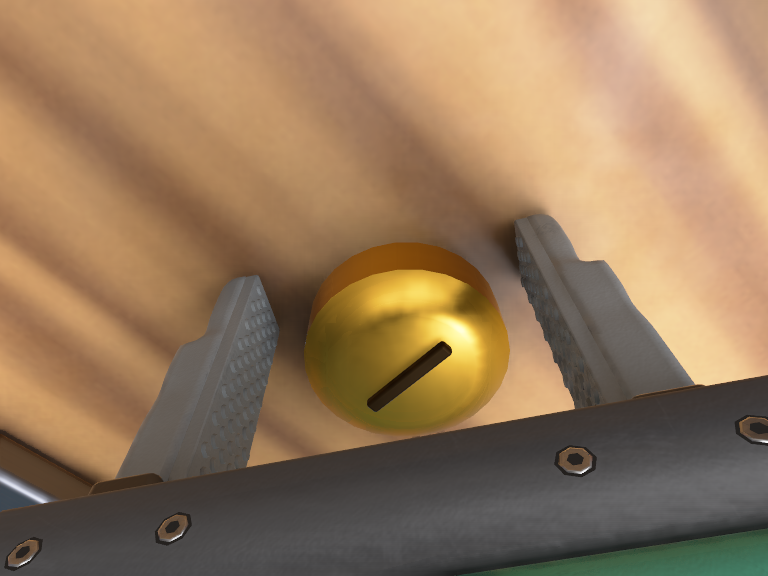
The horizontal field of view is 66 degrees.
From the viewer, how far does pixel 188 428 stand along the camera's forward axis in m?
0.112

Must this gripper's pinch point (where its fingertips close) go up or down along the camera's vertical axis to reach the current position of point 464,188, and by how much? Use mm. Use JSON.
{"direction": "up", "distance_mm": 23}

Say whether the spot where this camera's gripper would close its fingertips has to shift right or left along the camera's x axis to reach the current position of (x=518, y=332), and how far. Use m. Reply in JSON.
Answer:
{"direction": "right", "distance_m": 0.038}

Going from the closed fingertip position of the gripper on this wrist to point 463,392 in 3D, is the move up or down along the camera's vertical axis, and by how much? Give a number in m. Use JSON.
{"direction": "down", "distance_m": 0.031}

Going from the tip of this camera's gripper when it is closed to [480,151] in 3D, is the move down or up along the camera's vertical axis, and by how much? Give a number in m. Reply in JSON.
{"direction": "up", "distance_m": 0.031}

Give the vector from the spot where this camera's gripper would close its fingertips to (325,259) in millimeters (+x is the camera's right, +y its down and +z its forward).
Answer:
(-18, -5, -2)

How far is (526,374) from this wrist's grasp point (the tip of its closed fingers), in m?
0.055

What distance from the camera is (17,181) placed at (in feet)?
0.494

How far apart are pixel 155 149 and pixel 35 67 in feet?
0.102

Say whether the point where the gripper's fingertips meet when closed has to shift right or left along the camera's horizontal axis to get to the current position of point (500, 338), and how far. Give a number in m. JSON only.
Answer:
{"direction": "right", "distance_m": 0.029}

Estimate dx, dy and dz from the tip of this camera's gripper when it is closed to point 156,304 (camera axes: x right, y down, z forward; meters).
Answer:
(-0.067, 0.008, 0.004)

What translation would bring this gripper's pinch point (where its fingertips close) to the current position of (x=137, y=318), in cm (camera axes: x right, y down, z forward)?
(-7.4, 1.2, 0.7)

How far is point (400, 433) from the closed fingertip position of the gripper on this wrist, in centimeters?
4.4

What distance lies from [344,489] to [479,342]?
3.30 inches

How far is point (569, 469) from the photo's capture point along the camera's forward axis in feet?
0.223

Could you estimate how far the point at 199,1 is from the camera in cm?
13.1

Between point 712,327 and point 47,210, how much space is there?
0.625 feet

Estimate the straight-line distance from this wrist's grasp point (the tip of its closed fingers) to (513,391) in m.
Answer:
0.057

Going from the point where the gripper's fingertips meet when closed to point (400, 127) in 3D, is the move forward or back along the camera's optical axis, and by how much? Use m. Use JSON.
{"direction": "back", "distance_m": 0.020}

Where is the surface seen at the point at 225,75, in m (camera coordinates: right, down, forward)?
(-0.037, -0.050, 0.139)
